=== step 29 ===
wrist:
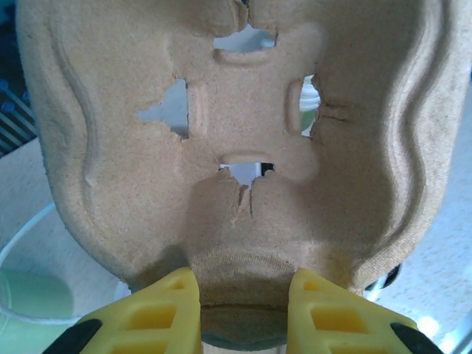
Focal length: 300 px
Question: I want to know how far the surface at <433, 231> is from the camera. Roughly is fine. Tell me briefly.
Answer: 0.50 m or so.

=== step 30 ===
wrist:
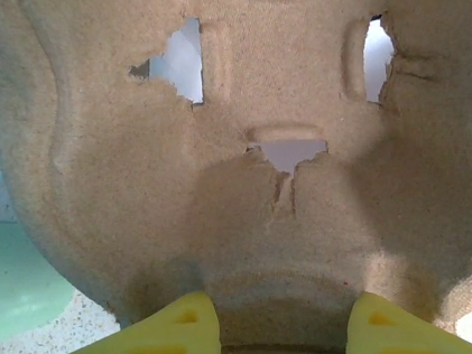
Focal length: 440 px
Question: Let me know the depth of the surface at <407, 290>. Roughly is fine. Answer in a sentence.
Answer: The camera is 0.09 m from the surface at <407, 290>.

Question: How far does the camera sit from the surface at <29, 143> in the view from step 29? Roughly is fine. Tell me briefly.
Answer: Looks like 0.58 m.

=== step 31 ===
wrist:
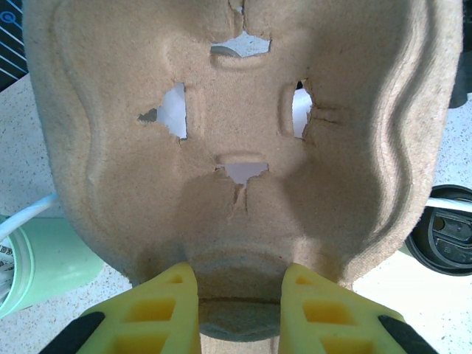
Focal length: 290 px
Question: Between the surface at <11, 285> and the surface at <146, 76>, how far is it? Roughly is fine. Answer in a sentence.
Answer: It comes to 0.29 m.

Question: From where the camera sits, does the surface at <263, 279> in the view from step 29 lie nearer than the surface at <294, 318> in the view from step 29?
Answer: No.

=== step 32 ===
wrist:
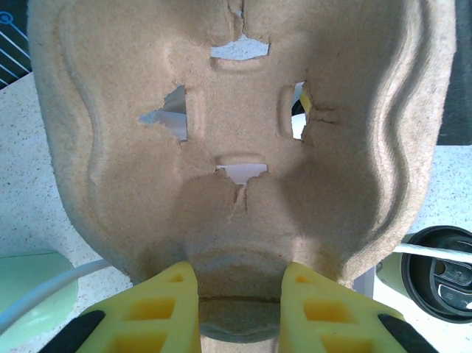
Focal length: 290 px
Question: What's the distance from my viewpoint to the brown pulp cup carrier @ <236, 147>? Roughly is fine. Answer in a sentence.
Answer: It's 0.12 m away.

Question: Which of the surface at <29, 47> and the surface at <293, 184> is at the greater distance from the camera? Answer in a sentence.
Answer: The surface at <293, 184> is the farther one.

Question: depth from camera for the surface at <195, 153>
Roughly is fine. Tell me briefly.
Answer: Somewhere near 0.11 m.

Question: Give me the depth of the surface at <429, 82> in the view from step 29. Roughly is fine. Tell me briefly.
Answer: Around 0.07 m.

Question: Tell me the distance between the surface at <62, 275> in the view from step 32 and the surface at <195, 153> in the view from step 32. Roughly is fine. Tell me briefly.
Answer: Looks like 0.32 m.

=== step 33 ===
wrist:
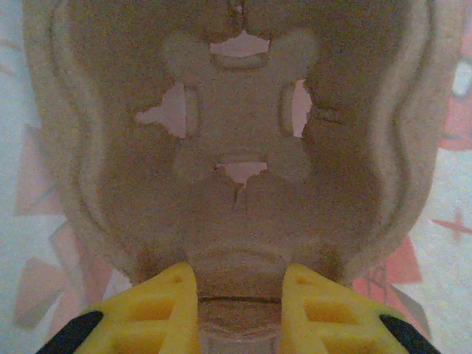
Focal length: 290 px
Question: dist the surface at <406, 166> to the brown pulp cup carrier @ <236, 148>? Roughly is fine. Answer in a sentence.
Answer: It's about 0.06 m.

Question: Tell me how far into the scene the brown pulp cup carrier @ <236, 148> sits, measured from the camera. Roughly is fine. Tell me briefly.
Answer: 0.12 m from the camera.

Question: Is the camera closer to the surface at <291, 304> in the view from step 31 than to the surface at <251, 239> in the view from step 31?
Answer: Yes.

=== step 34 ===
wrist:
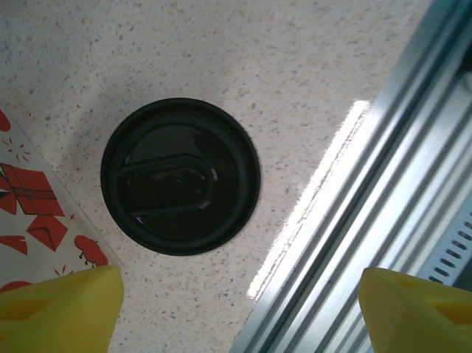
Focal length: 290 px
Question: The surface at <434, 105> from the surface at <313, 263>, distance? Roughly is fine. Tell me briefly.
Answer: roughly 0.19 m

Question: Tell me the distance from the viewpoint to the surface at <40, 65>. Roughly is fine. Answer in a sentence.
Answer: The depth is 0.25 m.

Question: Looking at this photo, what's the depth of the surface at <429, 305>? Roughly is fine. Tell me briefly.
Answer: Estimated at 0.07 m.

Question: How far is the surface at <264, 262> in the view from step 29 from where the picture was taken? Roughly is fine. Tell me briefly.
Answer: Around 0.09 m.

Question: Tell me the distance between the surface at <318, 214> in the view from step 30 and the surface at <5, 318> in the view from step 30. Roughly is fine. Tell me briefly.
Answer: About 0.34 m, straight-line.

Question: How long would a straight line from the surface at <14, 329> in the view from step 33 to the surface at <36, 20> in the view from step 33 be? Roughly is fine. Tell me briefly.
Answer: 0.18 m

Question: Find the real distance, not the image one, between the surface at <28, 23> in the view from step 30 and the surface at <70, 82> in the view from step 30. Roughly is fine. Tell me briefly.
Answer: Roughly 0.01 m.

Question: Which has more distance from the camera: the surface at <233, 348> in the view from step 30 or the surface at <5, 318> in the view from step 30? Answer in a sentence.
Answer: The surface at <5, 318> in the view from step 30 sits farther back.

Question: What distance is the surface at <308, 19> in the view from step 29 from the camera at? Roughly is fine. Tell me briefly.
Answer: Roughly 0.08 m from the viewpoint.

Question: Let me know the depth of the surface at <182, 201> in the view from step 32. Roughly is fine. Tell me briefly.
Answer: 0.10 m, roughly.

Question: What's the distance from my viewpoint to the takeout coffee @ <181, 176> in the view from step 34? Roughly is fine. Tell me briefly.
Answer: Somewhere near 0.15 m.

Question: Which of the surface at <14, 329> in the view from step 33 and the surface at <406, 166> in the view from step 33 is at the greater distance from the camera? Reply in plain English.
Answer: The surface at <14, 329> in the view from step 33, by depth.

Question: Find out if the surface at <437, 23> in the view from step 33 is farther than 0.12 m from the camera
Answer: No.

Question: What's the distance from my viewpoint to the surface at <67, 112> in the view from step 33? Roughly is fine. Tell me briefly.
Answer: Maybe 0.07 m.

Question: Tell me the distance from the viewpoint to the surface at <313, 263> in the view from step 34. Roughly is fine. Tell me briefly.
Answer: Estimated at 0.28 m.

